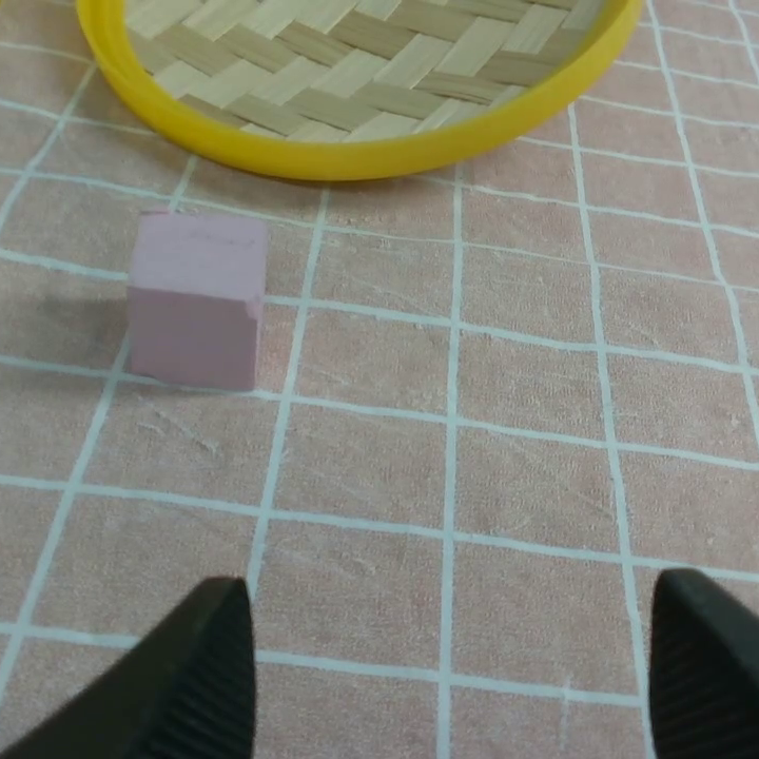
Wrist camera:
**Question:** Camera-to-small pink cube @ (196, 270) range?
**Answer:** 253 mm.

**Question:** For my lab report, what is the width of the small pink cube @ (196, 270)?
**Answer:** 35 mm.

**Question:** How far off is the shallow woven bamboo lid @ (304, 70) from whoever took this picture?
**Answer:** 372 mm.

